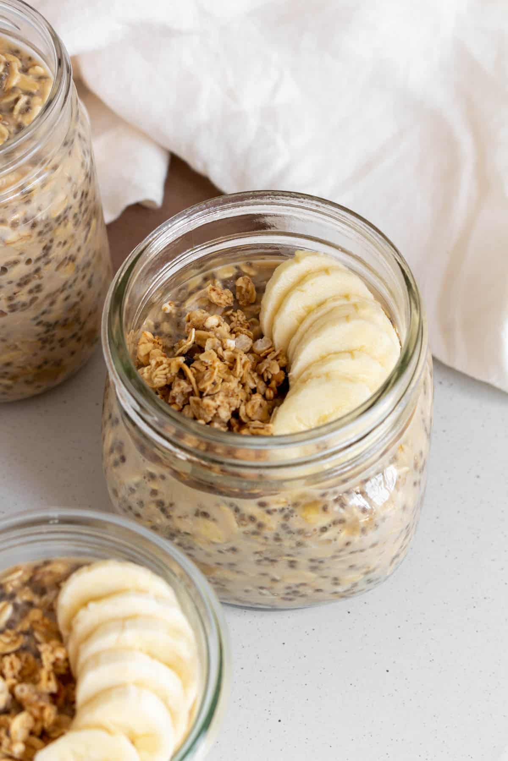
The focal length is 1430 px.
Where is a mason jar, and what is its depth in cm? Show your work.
Pixel: (267, 481)
Edges: (222, 198), (310, 603)
Size in pixels = √((310 − 222)² + (603 − 198)²) = 414 px
Actual size ≈ 11.4 cm
Depth = focal length × actual size / size in pixels = 1430 × 11.4 / 414 = 39.4 cm
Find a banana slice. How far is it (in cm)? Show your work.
Pixel: (123, 612)
Edges: (72, 625), (178, 607)
Size in pixels = √((178 − 72)² + (625 − 607)²) = 108 px
Actual size ≈ 2.7 cm
Depth = focal length × actual size / size in pixels = 1430 × 2.7 / 108 = 35.8 cm
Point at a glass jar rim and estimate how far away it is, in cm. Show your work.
Pixel: (227, 439)
Edges: (104, 318), (424, 346)
Size in pixels = √((424 − 104)² + (346 − 318)²) = 321 px
Actual size ≈ 8.4 cm
Depth = focal length × actual size / size in pixels = 1430 × 8.4 / 321 = 37.4 cm
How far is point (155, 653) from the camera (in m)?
0.347
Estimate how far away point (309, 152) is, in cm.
50.9
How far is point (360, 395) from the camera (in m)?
0.372
